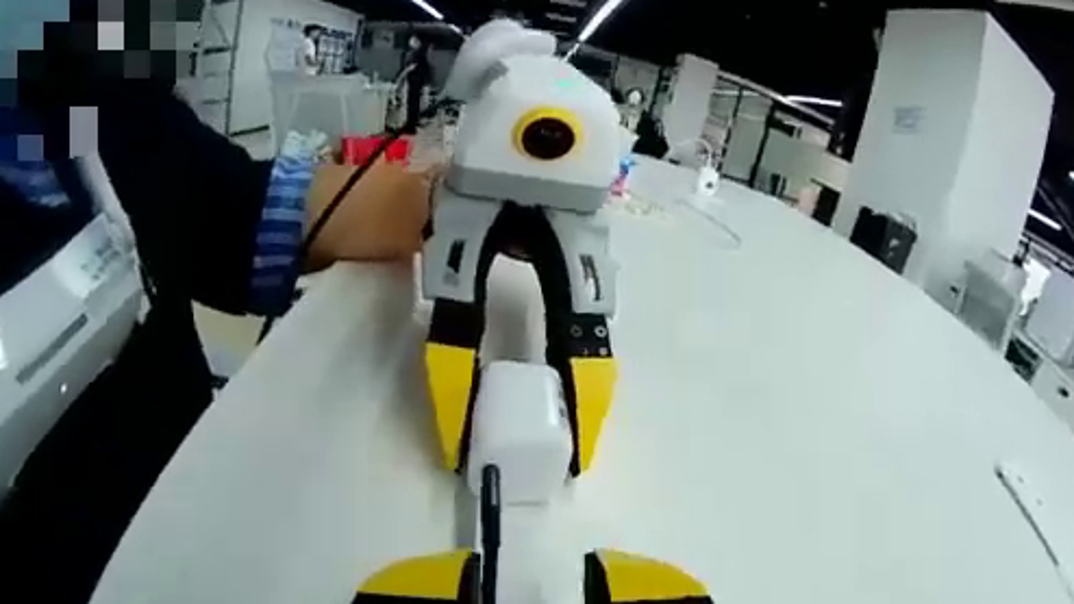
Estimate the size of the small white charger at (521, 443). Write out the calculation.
Physical size ≈ 5.6 cm
Edge pixels: (516, 503), (528, 363)
Size in the image = √((528 - 516)² + (503 - 363)²) = 141 px
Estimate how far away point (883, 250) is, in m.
2.11
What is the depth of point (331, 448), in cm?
18.0
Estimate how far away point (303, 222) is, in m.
0.31
